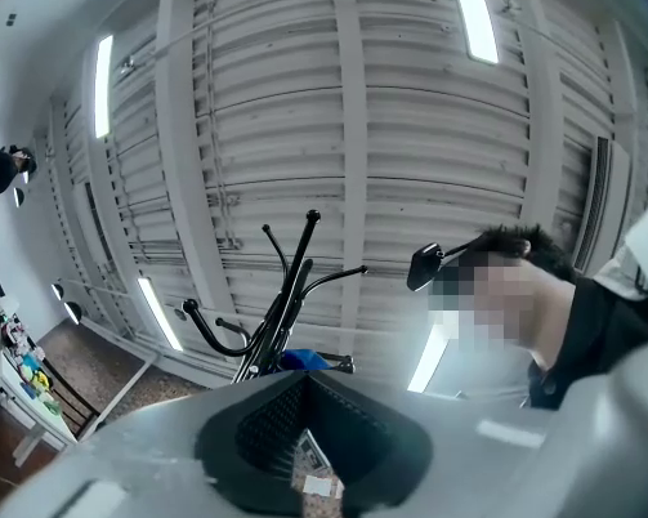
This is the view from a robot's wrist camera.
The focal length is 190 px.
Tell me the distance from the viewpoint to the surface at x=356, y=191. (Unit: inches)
56.0 inches
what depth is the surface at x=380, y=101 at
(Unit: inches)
53.0 inches
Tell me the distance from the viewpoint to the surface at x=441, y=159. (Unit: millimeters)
1444 millimeters
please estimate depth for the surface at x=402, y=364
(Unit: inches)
95.1 inches
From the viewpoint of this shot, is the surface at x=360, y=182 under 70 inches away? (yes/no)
yes
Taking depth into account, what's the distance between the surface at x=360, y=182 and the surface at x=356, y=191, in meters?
0.072 meters
